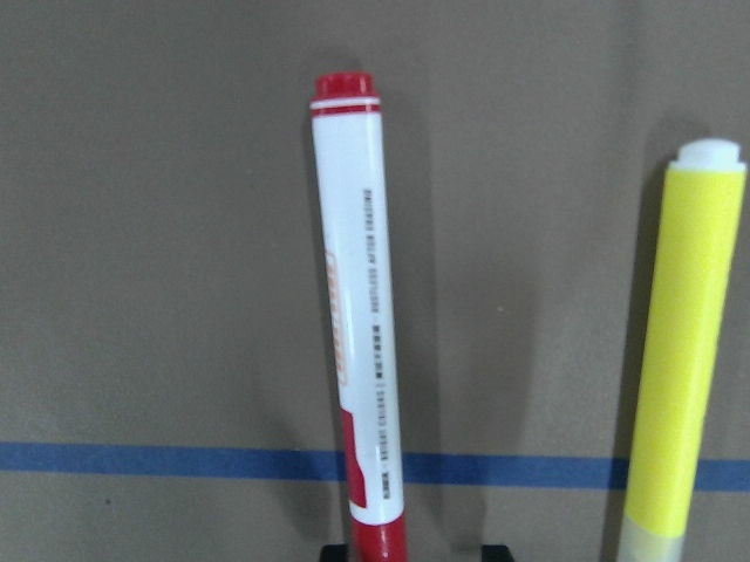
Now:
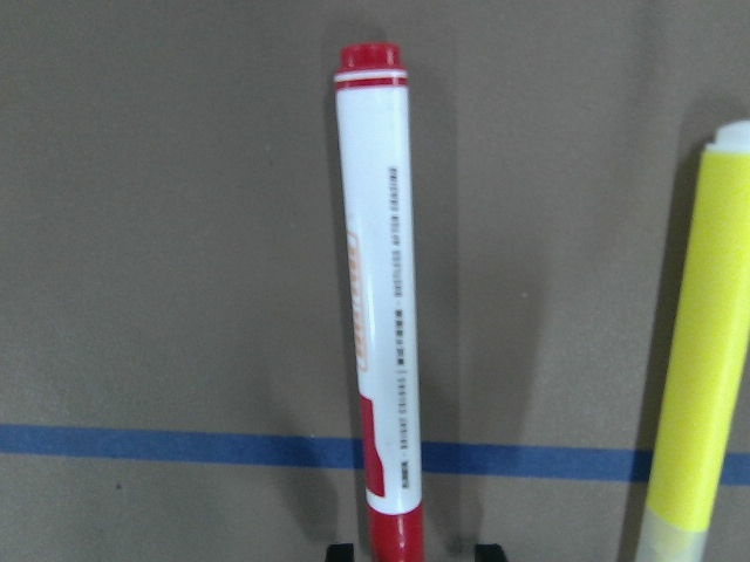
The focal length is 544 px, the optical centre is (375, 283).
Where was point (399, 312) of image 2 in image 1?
[376, 327]
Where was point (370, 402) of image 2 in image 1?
[351, 415]
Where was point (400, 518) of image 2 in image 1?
[382, 528]
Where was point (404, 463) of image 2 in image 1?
[385, 474]
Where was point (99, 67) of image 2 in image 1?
[85, 95]
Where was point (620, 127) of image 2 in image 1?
[587, 146]
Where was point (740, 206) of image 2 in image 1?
[701, 222]
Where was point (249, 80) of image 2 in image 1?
[229, 105]
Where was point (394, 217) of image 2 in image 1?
[369, 236]
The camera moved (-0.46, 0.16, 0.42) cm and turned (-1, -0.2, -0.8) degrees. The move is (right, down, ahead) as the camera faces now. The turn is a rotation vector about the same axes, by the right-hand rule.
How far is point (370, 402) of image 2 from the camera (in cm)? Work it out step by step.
Match in image 1: (351, 415)
Lens distortion: small
Corrected for the turn = (351, 415) rotated by (1, 0.2, 0.8) degrees = (351, 405)
Disparity in x = 351 - 370 = -19 px
Pixels from centre = 351 - 375 = -24 px
Depth = (focal length * move right - pixels from centre * move ahead) / disparity = (544 * (-0.46) - (-24) * 0.42) / (-19) = (-250.24 - (-10.08)) / (-19) = -240.16 / (-19) = 12.6 cm
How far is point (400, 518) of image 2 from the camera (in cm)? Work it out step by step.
Match in image 1: (382, 528)
Lens distortion: small
Corrected for the turn = (382, 528) rotated by (1, 0.2, 0.8) degrees = (381, 517)
Disparity in x = 381 - 400 = -19 px
Pixels from centre = 381 - 375 = 6 px
Depth = (focal length * move right - pixels from centre * move ahead) / disparity = (544 * (-0.46) - 6 * 0.42) / (-19) = (-250.24 - 2.52) / (-19) = -252.76 / (-19) = 13.3 cm
